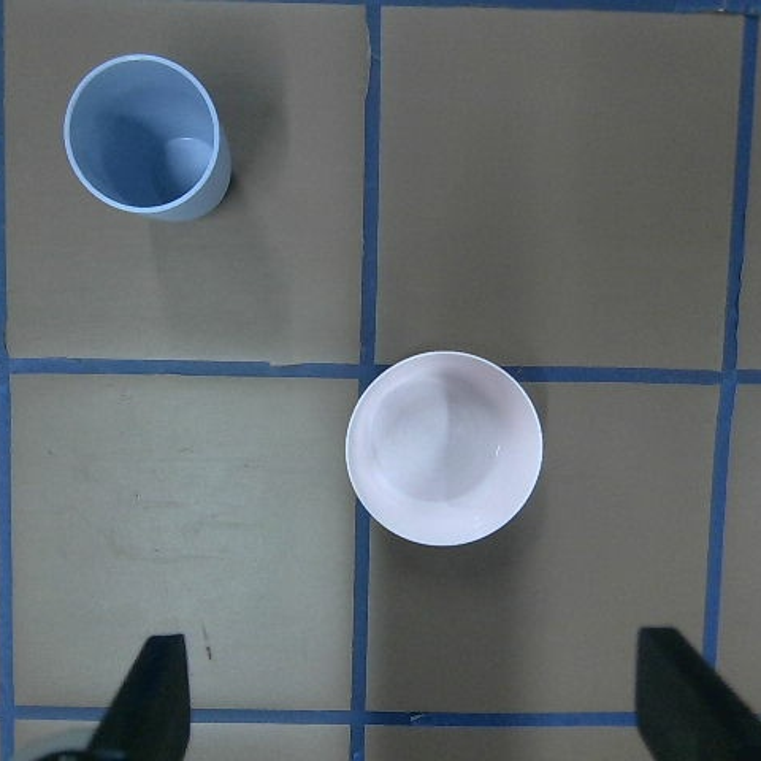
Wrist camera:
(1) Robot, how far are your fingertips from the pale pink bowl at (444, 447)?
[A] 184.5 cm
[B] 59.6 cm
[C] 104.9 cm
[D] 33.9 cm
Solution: D
